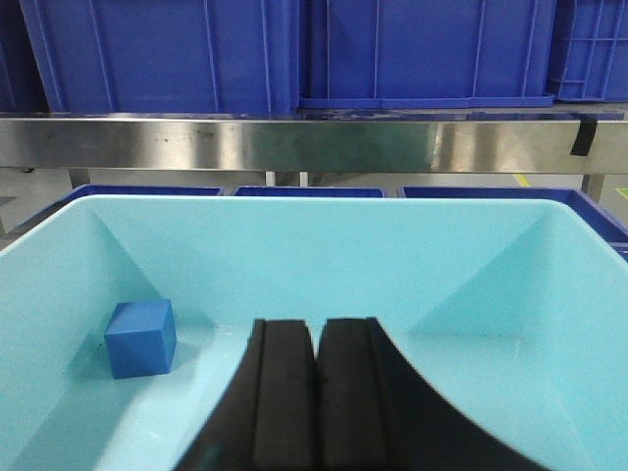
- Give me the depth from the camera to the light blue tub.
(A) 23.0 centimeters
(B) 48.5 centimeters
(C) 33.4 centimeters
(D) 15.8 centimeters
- (C)
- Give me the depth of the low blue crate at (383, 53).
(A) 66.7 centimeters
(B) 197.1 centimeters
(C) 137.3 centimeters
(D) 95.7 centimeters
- (A)
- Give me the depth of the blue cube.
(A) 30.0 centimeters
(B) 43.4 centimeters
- (A)
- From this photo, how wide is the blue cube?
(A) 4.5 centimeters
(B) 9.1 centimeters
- (A)
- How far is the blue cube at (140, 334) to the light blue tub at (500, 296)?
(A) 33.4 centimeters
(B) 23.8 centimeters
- (B)
